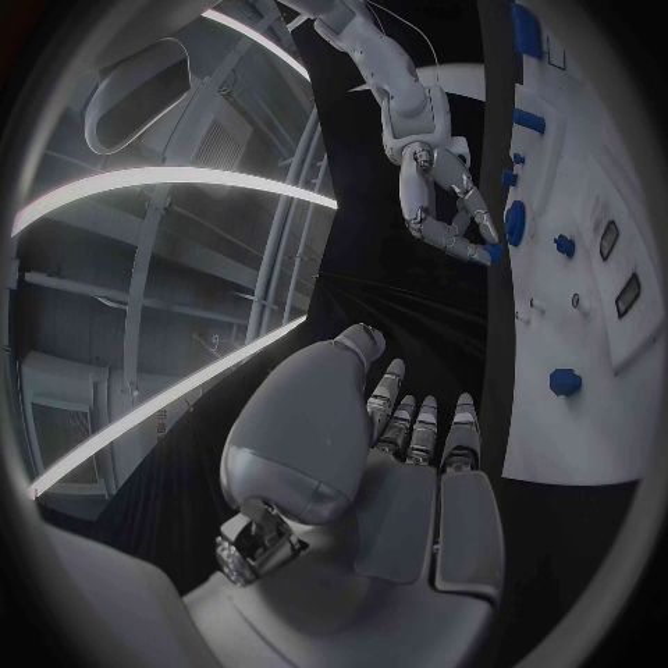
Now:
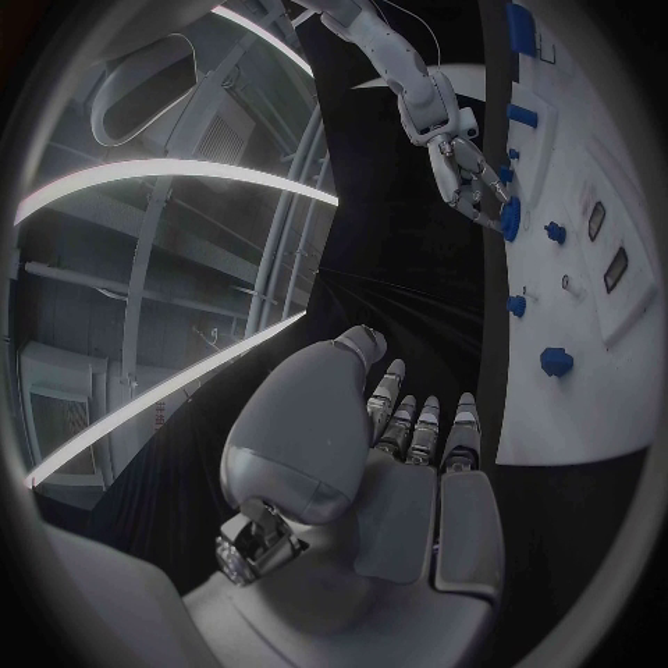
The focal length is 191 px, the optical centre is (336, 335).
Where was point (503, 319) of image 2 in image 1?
[508, 329]
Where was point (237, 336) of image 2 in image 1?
[238, 342]
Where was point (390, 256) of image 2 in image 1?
[390, 259]
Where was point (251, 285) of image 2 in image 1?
[251, 291]
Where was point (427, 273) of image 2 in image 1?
[428, 275]
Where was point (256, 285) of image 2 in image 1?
[256, 291]
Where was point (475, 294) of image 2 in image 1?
[476, 295]
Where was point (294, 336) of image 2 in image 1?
[295, 341]
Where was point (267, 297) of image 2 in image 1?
[268, 302]
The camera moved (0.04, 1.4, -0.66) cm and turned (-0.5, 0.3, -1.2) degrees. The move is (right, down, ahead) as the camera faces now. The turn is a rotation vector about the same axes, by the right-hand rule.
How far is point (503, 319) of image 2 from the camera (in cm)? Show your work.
In image 1: (508, 329)
Lens distortion: too large to triangulate
Depth by eye ≈ 23.7 cm
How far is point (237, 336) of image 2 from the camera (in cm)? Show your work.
In image 1: (238, 342)
Lens distortion: too large to triangulate
Depth by eye ≈ 258.3 cm
